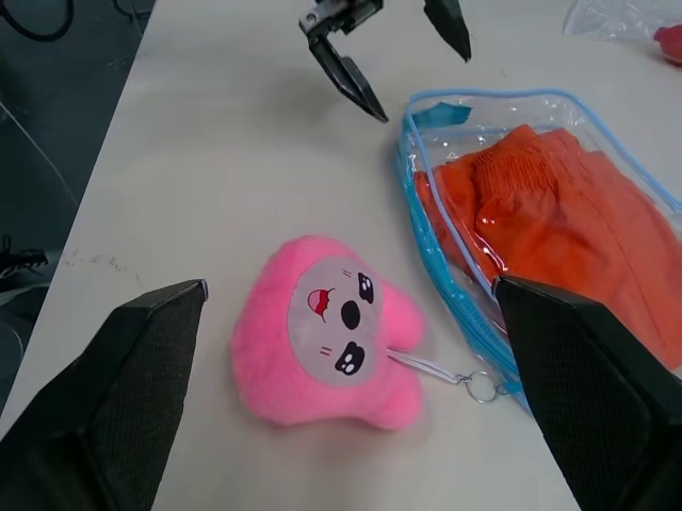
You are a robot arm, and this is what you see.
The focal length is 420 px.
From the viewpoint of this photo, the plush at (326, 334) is 16.9 cm away.
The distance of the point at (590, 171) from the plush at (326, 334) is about 24.2 cm.
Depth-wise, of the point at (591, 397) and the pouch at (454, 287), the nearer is the point at (591, 397).
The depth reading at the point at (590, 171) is 29.6 cm.
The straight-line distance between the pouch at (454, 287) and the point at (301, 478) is 12.6 cm.
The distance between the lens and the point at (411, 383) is 19.9 cm.
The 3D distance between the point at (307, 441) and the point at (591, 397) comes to 16.4 cm.
